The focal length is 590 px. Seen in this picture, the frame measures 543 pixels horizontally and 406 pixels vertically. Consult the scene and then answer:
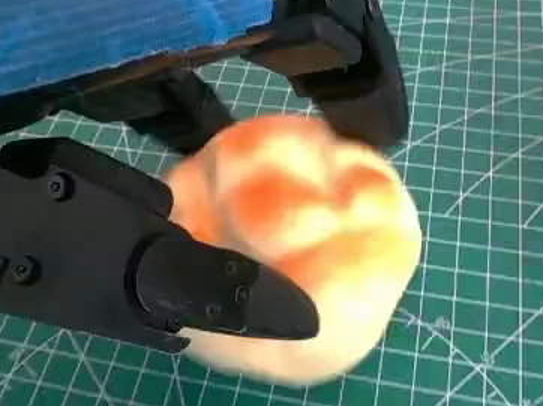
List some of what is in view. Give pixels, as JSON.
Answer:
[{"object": "bread roll", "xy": [296, 246]}]

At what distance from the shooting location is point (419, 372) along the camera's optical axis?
168mm

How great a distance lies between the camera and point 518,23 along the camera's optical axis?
247 mm

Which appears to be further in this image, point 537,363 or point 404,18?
point 404,18

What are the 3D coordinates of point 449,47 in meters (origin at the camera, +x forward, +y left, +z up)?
(0.241, -0.074, 0.065)

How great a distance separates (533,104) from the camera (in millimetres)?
221

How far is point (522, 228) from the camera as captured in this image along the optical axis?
0.191 meters

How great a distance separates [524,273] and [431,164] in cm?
5.0

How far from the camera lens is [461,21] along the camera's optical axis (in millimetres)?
250

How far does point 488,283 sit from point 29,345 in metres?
0.143

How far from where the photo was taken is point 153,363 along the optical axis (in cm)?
17.5

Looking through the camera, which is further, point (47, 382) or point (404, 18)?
point (404, 18)

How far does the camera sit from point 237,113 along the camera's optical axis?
23.1 centimetres

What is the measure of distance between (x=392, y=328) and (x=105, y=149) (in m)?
0.126

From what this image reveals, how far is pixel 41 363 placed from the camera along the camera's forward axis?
0.178 meters

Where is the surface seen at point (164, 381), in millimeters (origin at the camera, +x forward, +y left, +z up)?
(172, 31, -52)

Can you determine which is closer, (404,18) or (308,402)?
(308,402)

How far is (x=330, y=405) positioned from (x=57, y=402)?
0.078 metres
